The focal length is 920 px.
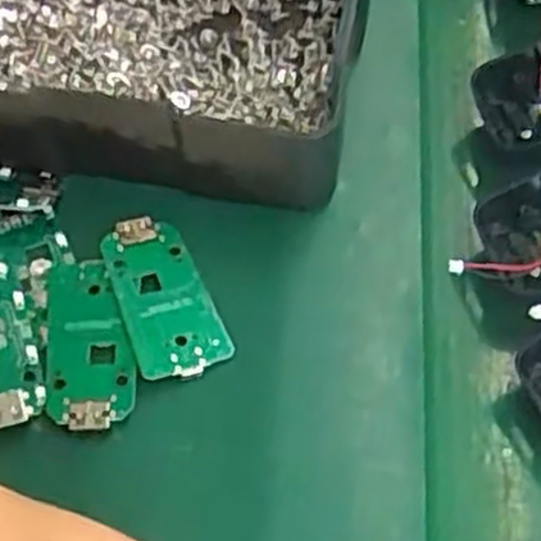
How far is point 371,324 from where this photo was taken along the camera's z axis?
1.051ft

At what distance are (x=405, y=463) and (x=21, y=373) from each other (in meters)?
0.133

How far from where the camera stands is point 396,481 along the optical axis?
0.294m

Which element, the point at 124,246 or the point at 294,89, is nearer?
the point at 124,246

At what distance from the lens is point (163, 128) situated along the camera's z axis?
324mm

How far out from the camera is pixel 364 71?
0.391 m

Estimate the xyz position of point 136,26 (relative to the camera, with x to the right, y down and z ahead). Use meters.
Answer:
(-0.053, -0.096, 0.374)

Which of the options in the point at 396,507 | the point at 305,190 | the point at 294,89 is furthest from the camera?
the point at 294,89

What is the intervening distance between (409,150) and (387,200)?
3.2cm

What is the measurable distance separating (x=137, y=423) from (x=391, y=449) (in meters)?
0.085

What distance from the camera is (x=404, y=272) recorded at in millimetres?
331

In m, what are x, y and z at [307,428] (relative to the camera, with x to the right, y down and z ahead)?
(0.012, 0.053, 0.301)

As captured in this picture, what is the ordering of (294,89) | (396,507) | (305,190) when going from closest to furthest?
1. (396,507)
2. (305,190)
3. (294,89)

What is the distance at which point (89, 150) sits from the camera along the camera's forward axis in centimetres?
34.2

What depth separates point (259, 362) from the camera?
312 millimetres

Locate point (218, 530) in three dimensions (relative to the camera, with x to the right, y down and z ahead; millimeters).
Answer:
(-17, 83, 288)

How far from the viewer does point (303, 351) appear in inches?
12.34

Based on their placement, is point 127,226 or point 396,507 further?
point 127,226

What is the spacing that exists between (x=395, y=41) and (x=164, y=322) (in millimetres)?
167

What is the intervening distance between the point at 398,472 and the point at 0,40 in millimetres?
216

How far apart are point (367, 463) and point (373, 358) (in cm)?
3.7

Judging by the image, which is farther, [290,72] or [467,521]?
[290,72]

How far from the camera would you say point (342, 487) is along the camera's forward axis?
0.959ft
